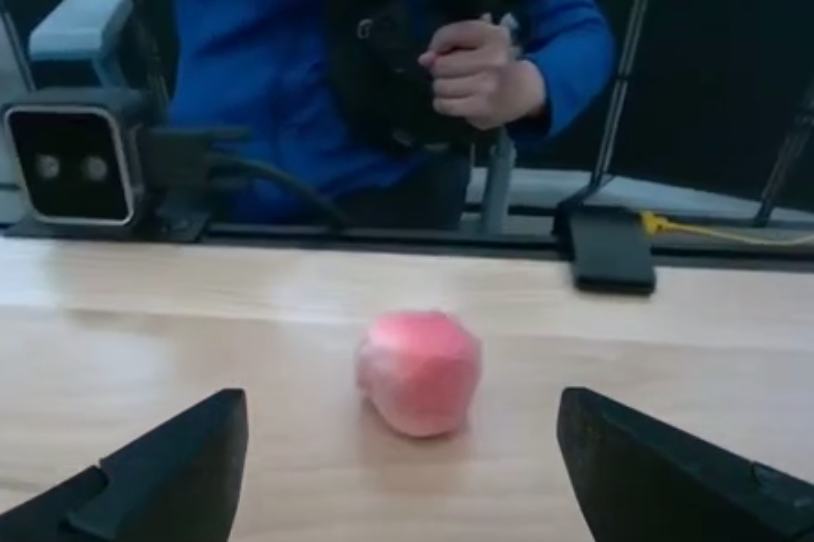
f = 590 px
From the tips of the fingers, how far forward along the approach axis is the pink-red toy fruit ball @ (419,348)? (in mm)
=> about 28 millimeters
